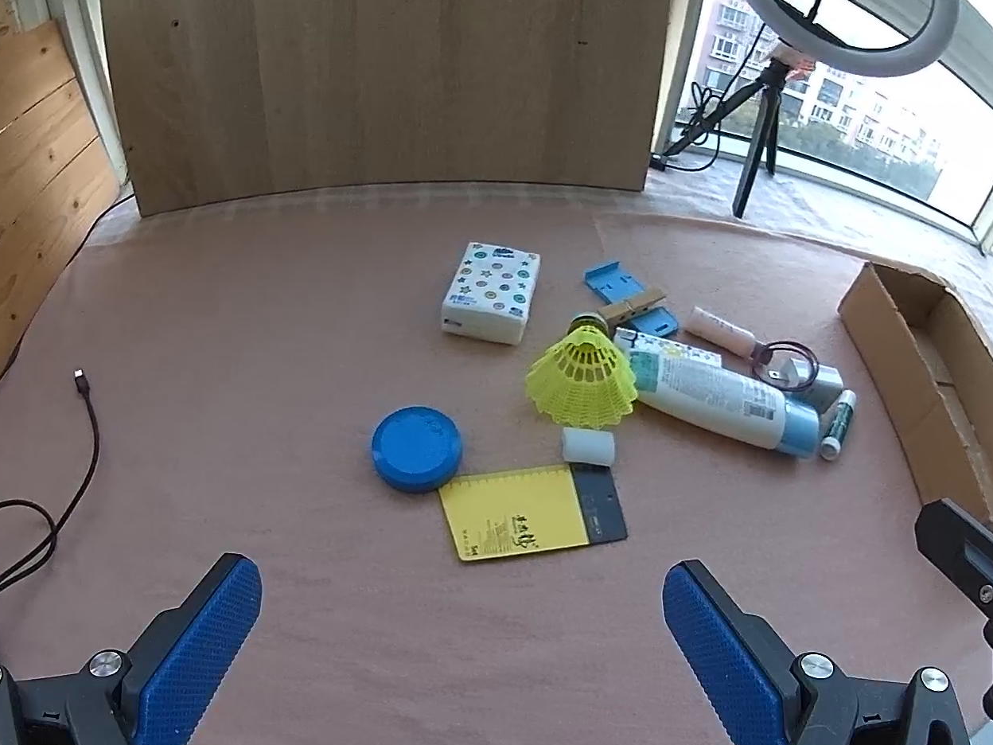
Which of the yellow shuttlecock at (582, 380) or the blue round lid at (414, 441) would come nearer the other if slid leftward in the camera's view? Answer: the yellow shuttlecock
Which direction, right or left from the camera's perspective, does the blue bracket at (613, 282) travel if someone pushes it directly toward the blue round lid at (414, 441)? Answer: left
